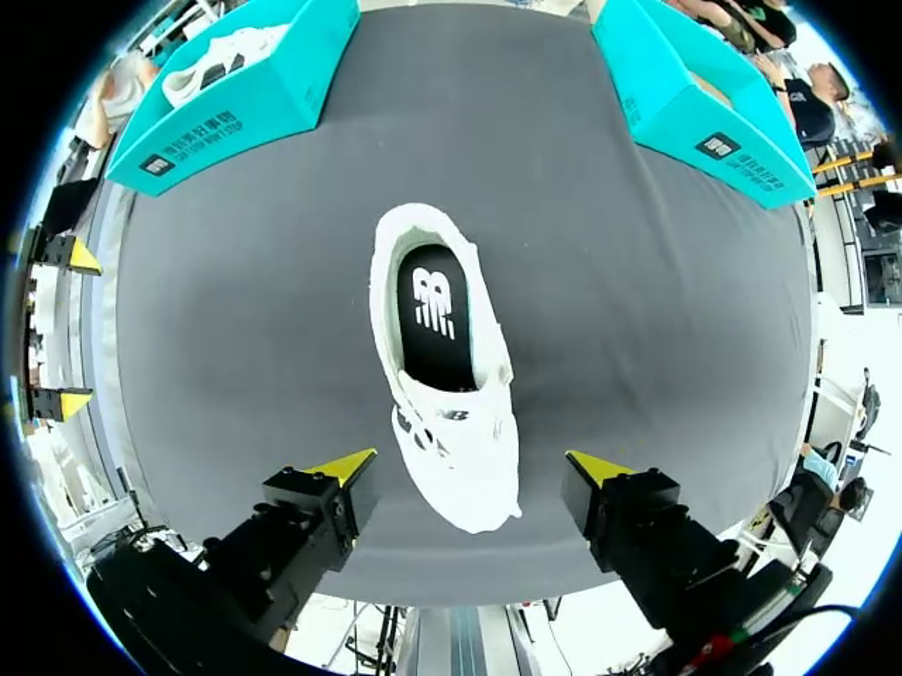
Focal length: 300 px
Q: With respect to the shoe near <437, 331>, what is the relative position of the black insole near <433, 303> along the camera's left/right, up/down and forward/back axes?
Options: left: 0.00 m, up: 0.02 m, back: 0.00 m | left: 0.00 m, down: 0.02 m, back: 0.00 m
A: left: 0.00 m, up: 0.02 m, back: 0.00 m
Q: Is the shoe small enough across to fit between gripper fingers set to 0.14 m?
Options: Yes | No
A: Yes
